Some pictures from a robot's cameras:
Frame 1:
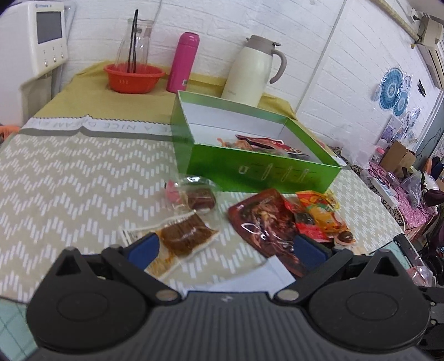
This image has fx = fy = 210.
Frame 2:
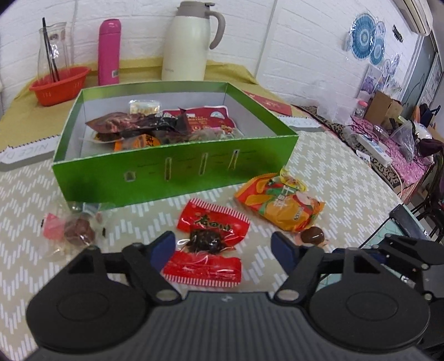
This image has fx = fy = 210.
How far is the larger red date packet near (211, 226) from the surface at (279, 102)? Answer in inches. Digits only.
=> 20.1
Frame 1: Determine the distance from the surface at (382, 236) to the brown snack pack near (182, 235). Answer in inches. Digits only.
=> 16.3
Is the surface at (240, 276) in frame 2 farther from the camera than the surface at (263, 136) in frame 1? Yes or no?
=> no
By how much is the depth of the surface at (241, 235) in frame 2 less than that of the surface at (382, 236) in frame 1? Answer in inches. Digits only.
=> 5.9
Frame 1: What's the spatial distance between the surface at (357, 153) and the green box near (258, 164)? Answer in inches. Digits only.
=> 35.4
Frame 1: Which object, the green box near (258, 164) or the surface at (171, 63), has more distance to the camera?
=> surface at (171, 63)
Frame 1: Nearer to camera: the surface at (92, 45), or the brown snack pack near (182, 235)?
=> brown snack pack near (182, 235)
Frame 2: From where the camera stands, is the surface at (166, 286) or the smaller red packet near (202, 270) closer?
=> surface at (166, 286)
